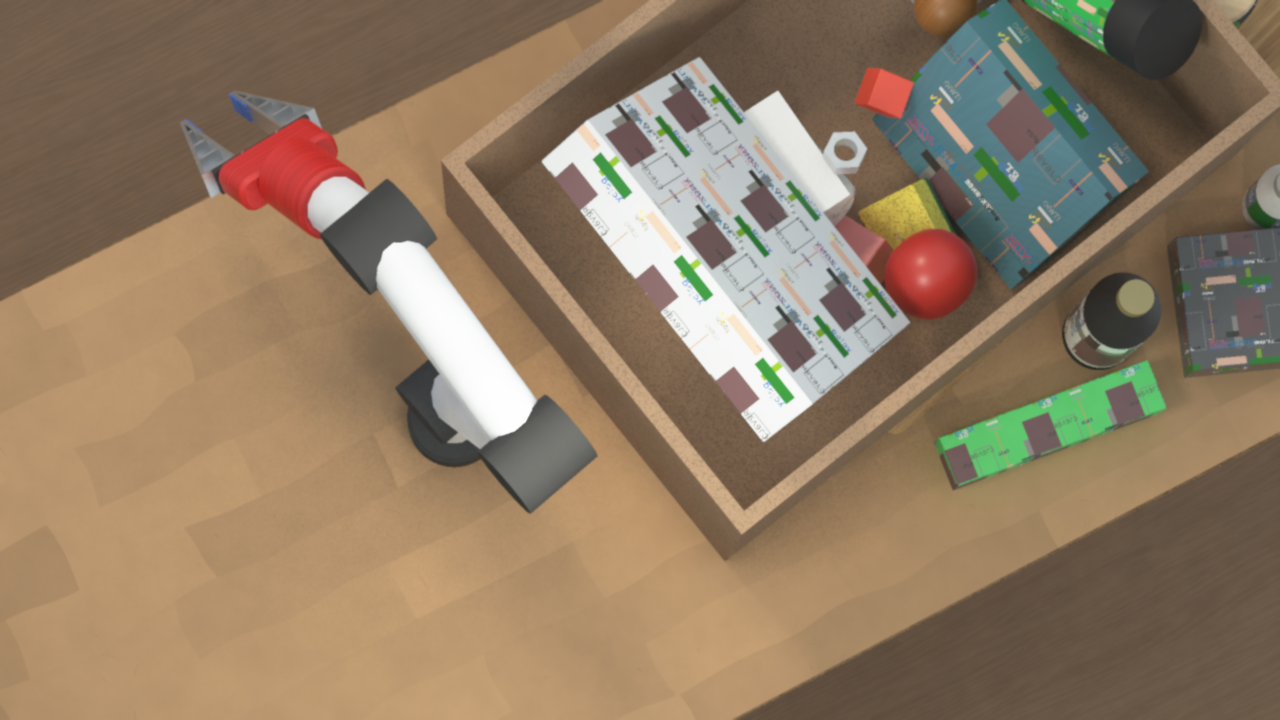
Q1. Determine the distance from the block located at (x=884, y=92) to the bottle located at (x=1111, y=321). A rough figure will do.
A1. Roughly 1 foot in a straight line.

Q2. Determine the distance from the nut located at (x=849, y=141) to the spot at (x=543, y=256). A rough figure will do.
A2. Roughly 1 foot in a straight line.

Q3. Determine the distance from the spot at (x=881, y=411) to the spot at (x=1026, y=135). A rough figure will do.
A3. Roughly 1 foot in a straight line.

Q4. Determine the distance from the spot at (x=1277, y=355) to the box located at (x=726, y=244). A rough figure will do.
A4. Roughly 2 feet in a straight line.

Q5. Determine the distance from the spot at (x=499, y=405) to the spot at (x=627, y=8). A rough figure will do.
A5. Roughly 2 feet in a straight line.

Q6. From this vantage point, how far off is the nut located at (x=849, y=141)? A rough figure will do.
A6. Somewhere near 9 feet.

